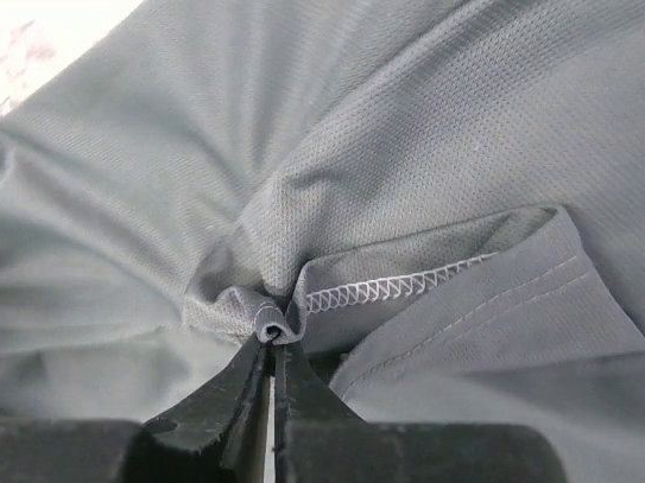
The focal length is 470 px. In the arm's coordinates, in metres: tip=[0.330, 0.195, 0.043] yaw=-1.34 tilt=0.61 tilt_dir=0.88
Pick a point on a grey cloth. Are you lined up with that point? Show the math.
Grey cloth: at (222, 154)
Where the gripper would land if it went straight down: (291, 322)
Offset right in the image ≈ -0.033 m
Offset up in the image ≈ 0.052 m
Image right, in the arm's axes = (cos(yaw), sin(yaw)) = (cos(-1.34), sin(-1.34)) = (0.229, -0.973)
Image up, in the arm's axes = (-sin(yaw), cos(yaw)) = (0.973, 0.229)
Move = offset right × image right + offset up × image up = -0.033 × (0.229, -0.973) + 0.052 × (0.973, 0.229) = (0.043, 0.044) m
Goal = tip + move = (0.330, 0.195) + (0.043, 0.044) = (0.373, 0.239) m
Length of the move = √(0.043² + 0.044²) = 0.062 m
Lined up (within 0.02 m)? 0.062 ≥ 0.02, so no
